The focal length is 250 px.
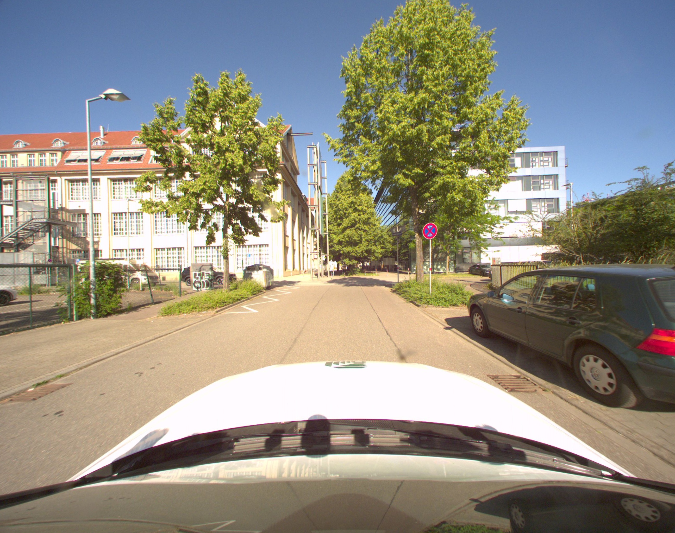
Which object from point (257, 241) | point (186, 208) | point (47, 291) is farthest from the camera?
point (257, 241)

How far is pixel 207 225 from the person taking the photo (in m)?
11.7

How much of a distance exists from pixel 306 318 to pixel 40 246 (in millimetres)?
43803

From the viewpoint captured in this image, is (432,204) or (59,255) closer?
(432,204)

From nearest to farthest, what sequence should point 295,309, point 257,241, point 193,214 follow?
point 295,309
point 193,214
point 257,241

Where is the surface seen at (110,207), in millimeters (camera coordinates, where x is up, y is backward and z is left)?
(8095, -36118, 33195)

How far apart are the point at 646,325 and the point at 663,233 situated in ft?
53.9

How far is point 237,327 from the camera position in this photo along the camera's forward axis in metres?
6.75

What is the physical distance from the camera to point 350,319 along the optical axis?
7121mm

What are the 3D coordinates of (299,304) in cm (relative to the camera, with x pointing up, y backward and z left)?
(-158, -1025, 175)

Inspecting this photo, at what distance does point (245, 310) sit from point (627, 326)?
9.48 meters

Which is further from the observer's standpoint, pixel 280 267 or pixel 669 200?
pixel 280 267

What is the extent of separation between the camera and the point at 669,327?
2.25 metres

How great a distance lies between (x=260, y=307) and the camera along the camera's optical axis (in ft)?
32.3

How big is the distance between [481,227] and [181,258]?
131 feet

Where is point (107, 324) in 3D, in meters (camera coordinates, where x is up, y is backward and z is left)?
(-1.74, -7.42, 6.90)

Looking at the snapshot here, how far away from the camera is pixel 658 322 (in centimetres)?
231

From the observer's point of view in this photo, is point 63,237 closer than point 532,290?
No

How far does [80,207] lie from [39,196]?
4841 millimetres

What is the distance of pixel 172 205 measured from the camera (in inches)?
383

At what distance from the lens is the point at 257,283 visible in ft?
46.3

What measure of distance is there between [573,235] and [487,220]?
21033 millimetres

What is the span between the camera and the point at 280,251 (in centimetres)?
3566
